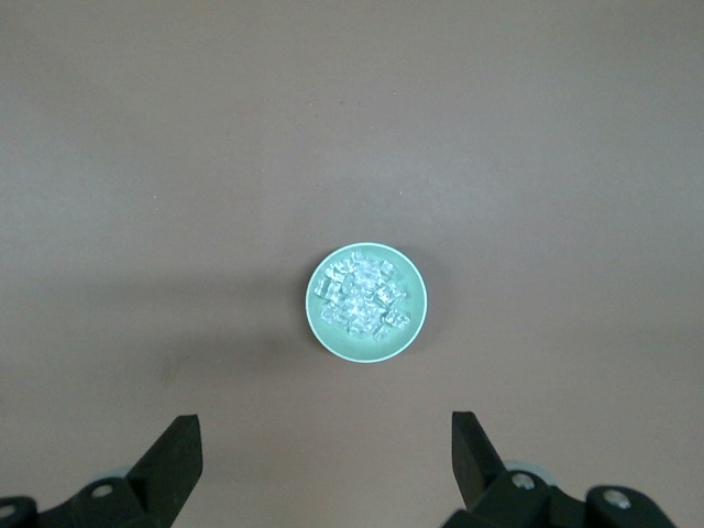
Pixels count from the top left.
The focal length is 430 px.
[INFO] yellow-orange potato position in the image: no yellow-orange potato visible
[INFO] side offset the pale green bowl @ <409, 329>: 77 mm to the right
